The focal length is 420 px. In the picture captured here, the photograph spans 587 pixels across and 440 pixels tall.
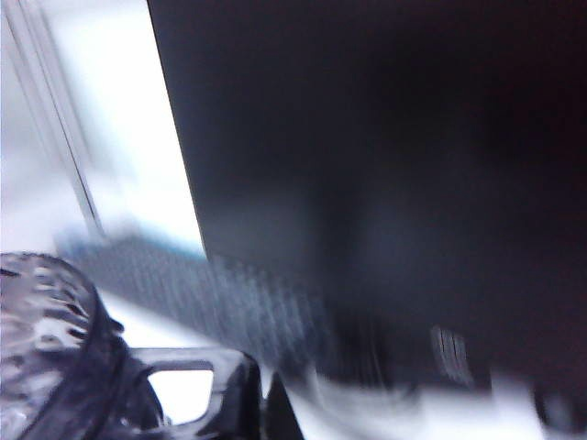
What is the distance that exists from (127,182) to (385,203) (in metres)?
0.53

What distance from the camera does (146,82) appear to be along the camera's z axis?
558 mm

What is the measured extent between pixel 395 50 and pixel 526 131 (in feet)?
0.26

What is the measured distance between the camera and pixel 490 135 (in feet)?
0.71

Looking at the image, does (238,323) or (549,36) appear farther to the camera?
(238,323)

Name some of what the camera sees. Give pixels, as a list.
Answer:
- black cup (46,340)

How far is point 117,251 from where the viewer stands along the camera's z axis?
0.63 m

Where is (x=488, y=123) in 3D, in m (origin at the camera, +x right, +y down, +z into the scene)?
(0.096, -0.049, 0.213)

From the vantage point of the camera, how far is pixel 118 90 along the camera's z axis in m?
0.60

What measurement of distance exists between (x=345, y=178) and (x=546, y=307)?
0.14 meters

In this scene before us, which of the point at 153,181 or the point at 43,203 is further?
the point at 43,203

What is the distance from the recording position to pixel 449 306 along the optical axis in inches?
10.94

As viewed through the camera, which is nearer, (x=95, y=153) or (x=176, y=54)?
(x=176, y=54)

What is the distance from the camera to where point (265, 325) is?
43.8 centimetres

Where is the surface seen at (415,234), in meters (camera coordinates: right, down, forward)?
(0.075, 0.010, 0.271)

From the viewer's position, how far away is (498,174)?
0.724ft

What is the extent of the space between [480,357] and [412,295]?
5.8cm

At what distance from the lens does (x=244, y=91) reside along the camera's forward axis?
1.036 ft
